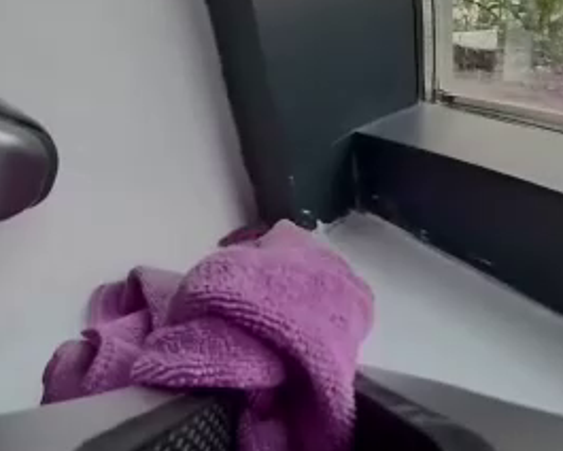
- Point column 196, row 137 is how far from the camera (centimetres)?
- approx. 17.1 cm
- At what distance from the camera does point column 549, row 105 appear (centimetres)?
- approx. 15.1 cm
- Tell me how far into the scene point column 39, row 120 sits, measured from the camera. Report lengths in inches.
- approx. 4.9 in
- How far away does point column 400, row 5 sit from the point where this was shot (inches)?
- approx. 6.1 in
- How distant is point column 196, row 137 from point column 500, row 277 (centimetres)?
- approx. 17.1 cm
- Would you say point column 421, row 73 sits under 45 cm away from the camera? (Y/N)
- Y
